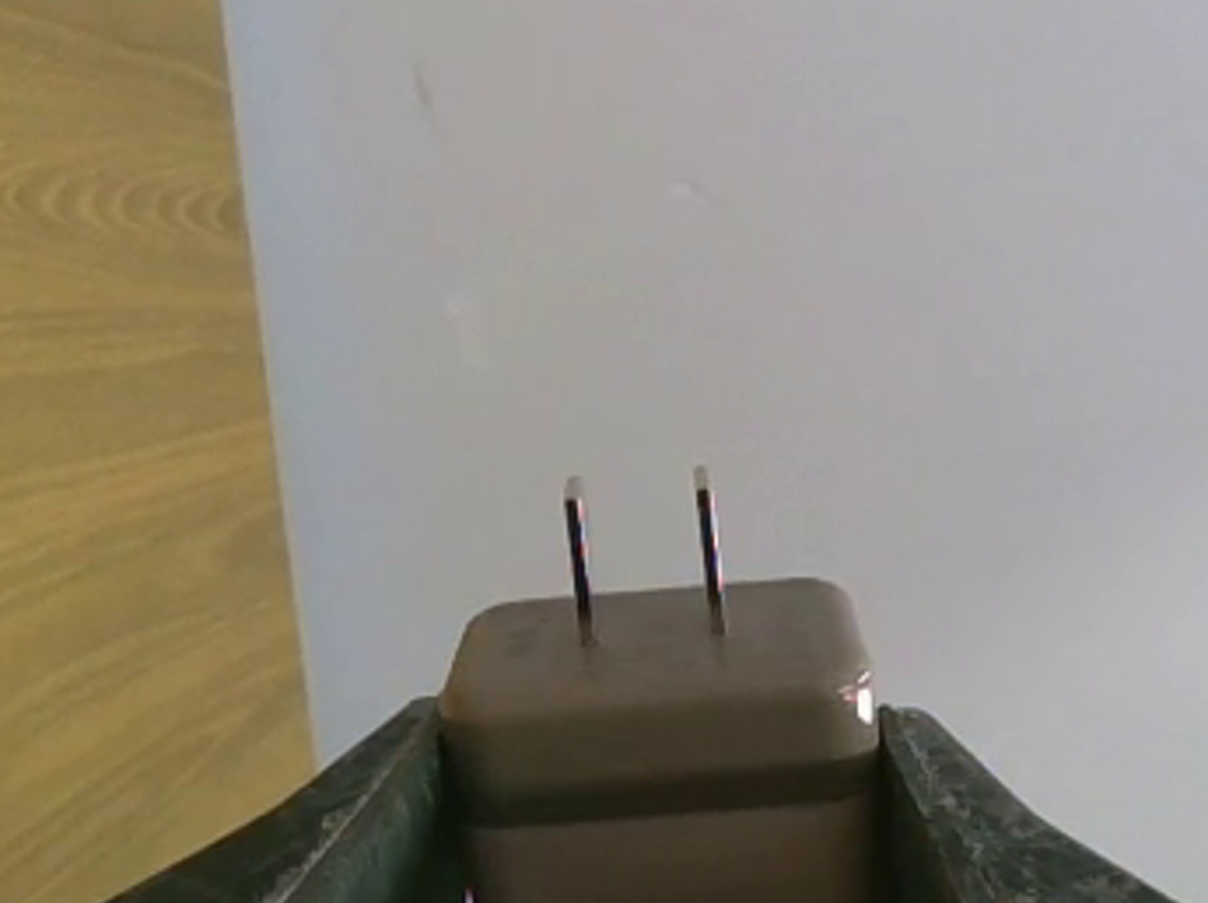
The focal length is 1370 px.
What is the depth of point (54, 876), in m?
0.45
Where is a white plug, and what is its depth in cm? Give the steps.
Pixel: (667, 754)
Endpoints: (460, 789), (877, 738)
Size in pixels = sqrt((877 - 460)**2 + (789 - 738)**2) = 420 px
Actual size ~ 3.9 cm
Depth = focal length * actual size / size in pixels = 1370 * 3.9 / 420 = 12.7 cm
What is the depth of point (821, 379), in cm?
64.3
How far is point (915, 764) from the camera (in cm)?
12.3
